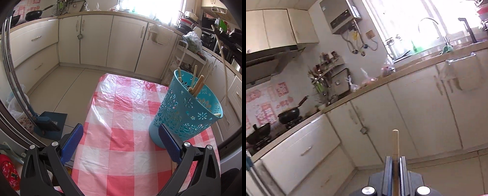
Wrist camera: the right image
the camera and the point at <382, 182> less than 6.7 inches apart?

yep

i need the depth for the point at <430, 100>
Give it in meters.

It's 0.95 meters away.

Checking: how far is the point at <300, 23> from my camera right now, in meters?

Roughly 1.72 meters.

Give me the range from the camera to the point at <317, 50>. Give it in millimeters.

1941 millimeters, roughly.

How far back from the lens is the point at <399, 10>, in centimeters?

It's 143 centimeters away.

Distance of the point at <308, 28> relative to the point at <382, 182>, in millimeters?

Somewhere around 2186 millimeters.

